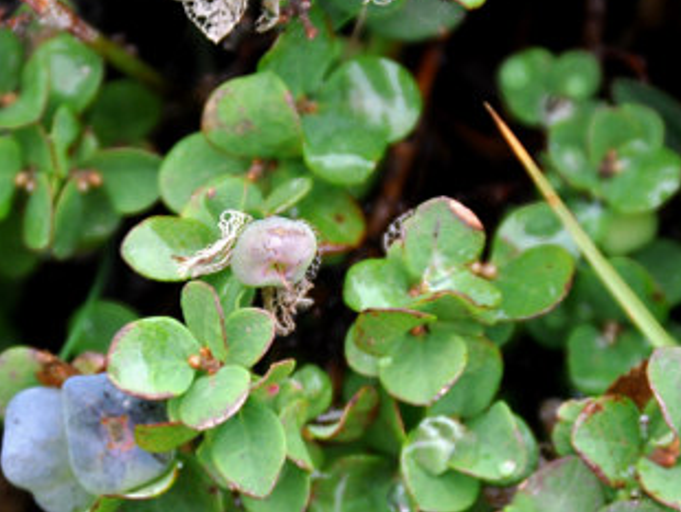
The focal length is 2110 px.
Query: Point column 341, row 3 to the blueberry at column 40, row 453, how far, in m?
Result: 0.034 meters
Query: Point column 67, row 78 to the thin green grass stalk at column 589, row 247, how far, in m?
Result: 0.035 meters
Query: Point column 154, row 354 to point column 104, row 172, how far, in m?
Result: 0.023 meters
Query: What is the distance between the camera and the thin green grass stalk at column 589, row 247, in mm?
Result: 133 millimeters
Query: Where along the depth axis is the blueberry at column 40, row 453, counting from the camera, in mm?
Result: 124 millimeters
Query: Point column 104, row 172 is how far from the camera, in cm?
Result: 13.6 centimeters
